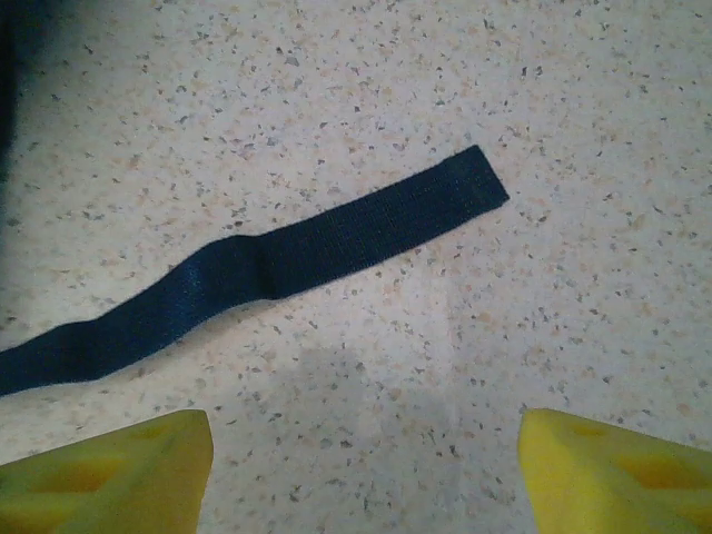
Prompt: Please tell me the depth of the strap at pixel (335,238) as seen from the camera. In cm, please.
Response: The strap at pixel (335,238) sits about 15.4 centimeters away.

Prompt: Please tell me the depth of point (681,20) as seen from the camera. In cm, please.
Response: Point (681,20) sits about 19.4 centimeters away.

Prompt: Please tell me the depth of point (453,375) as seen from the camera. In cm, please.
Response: Point (453,375) sits about 14.8 centimeters away.

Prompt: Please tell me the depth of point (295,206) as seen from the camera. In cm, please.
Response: Point (295,206) sits about 15.7 centimeters away.

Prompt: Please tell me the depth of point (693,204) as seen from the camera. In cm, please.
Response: Point (693,204) sits about 17.3 centimeters away.

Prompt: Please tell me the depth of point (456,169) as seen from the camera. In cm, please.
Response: Point (456,169) sits about 16.4 centimeters away.

